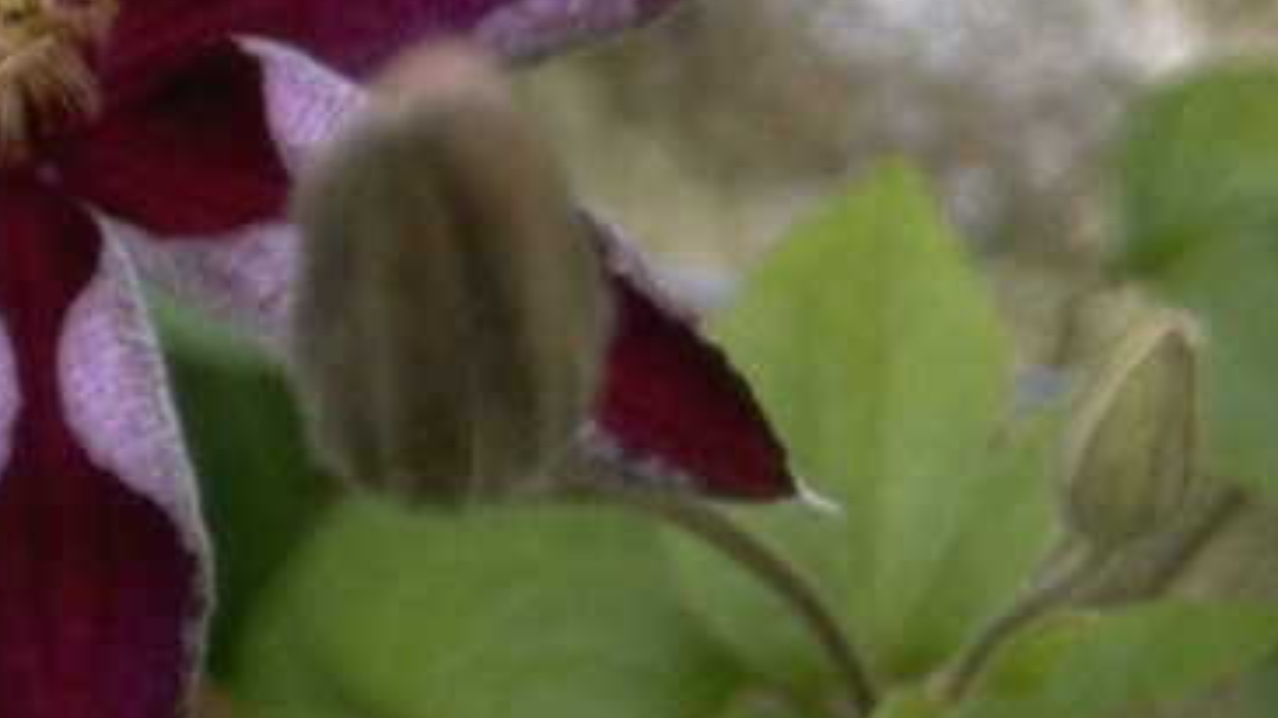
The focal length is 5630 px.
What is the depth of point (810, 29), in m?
0.452
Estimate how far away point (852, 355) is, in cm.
39.1
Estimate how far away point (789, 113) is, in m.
0.455
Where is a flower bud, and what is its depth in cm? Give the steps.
Position in the image: (446, 292)
Endpoints: (435, 47), (453, 502)
Apparent span = sqrt((453 - 435)^2 + (502 - 47)^2) = 455 px
Physical span: about 2.4 cm
Depth = focal length * physical span / apparent span = 5630 * 2.4 / 455 = 29.7 cm
